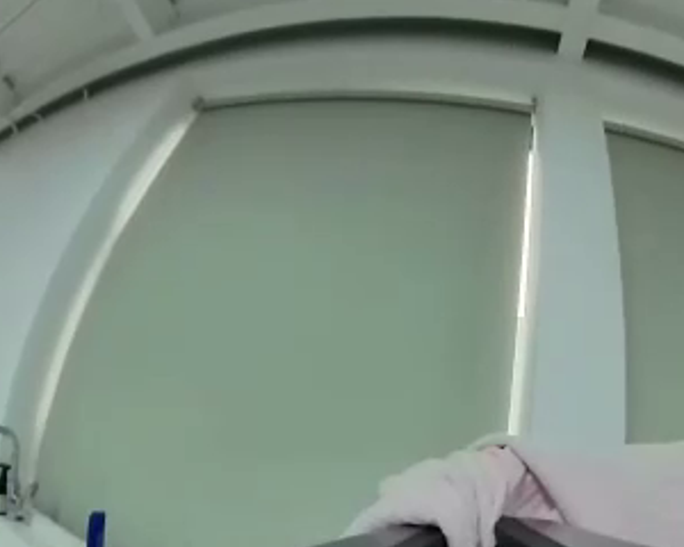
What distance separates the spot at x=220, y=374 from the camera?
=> 98.0 cm
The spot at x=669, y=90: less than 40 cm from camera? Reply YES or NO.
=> NO
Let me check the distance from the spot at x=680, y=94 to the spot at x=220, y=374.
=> 190.0 cm
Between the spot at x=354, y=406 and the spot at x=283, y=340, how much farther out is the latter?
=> 15.2 cm
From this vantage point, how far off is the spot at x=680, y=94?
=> 89.7 cm
